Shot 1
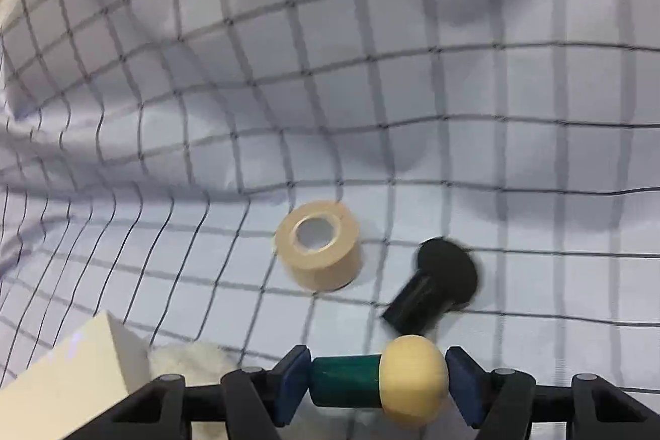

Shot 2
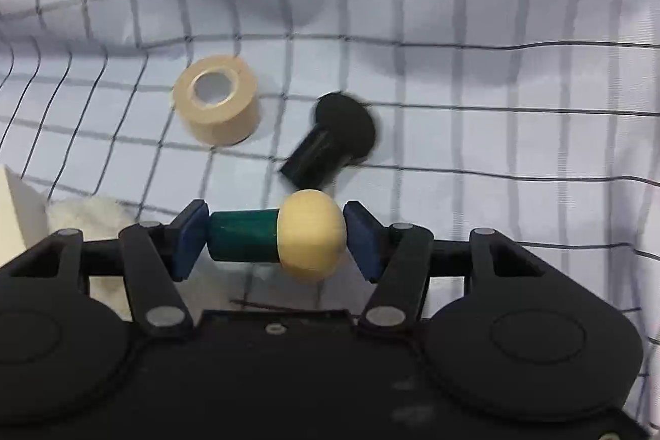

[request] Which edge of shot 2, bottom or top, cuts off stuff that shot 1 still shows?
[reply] top
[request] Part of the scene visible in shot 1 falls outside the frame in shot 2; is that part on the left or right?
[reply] left
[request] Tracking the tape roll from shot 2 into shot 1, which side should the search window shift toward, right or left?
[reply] right
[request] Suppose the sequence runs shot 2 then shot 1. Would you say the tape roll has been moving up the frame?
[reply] no
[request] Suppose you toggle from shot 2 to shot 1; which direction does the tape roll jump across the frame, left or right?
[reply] right
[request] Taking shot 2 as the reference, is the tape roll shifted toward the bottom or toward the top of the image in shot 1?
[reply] toward the bottom
